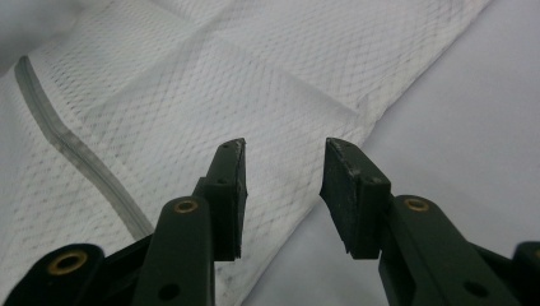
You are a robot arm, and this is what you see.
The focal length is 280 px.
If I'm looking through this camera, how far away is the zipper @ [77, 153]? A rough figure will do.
Close to 7 in.
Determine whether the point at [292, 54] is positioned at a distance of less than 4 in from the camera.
nope
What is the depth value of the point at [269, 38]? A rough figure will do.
Estimated at 8 in.
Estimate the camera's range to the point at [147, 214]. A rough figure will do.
The camera is 6 in from the point at [147, 214].
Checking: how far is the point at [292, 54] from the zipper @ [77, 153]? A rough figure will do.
My estimate is 6 in.
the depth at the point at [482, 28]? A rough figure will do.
7 in from the camera.
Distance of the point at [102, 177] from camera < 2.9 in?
nope
